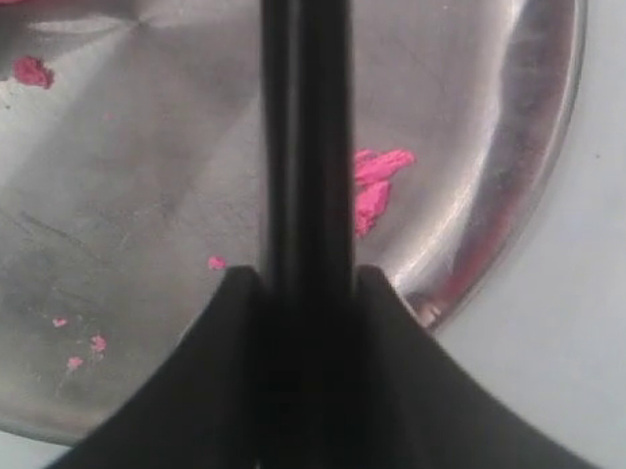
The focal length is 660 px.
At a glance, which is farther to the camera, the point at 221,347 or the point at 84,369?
the point at 84,369

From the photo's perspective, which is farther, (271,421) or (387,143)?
(387,143)

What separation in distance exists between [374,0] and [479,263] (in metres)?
0.086

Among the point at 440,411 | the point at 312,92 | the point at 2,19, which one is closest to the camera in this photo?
the point at 440,411

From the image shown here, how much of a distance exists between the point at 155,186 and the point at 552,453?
16.0 cm

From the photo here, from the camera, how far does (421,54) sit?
0.655 ft

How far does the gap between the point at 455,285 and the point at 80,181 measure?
0.120m

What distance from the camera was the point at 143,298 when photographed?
211 millimetres

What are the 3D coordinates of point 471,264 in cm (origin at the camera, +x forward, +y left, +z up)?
(20.7, -4.9, -0.9)

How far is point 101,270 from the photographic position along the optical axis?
0.688ft

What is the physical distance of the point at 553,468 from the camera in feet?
0.213

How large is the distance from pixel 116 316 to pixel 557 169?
0.147 meters

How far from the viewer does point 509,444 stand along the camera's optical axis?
6.9 cm

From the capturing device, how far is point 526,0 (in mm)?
195

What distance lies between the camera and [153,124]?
0.203 meters

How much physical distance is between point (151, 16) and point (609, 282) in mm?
165

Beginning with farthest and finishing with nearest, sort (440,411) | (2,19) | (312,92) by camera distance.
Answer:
(2,19) > (312,92) > (440,411)

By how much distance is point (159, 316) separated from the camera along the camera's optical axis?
212 mm

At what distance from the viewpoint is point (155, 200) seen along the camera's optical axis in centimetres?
20.6

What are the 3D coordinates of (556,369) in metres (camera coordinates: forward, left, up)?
(0.219, -0.077, -0.043)

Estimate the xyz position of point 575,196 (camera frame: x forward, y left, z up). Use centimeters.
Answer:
(21.2, -8.3, 1.2)
